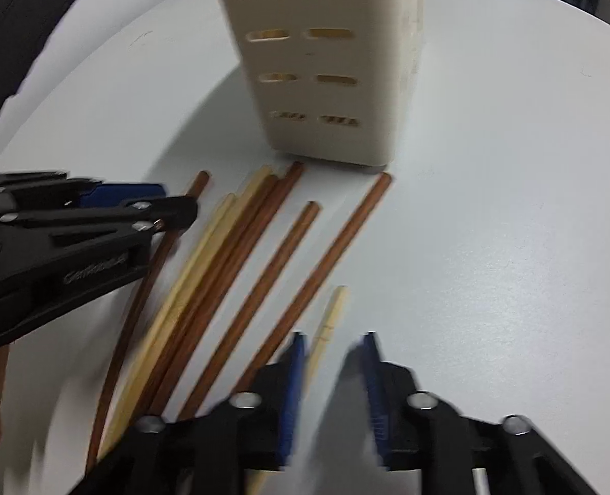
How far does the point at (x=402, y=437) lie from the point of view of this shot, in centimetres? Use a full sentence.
The point at (x=402, y=437) sits 6.3 cm from the camera.

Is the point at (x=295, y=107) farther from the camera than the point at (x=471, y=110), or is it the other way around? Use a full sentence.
Of the point at (x=295, y=107) and the point at (x=471, y=110), the one farther from the camera is the point at (x=471, y=110).

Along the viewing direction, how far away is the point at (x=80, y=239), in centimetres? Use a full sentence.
In camera coordinates, the point at (x=80, y=239) has a depth of 8.3 cm.

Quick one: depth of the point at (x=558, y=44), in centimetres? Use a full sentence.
The z-distance from the camera to the point at (x=558, y=44) is 23.7 cm.

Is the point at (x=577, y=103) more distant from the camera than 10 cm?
yes

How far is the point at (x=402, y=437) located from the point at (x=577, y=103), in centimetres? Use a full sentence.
distance from the point at (x=402, y=437) to the point at (x=577, y=103) is roughly 30.5 cm

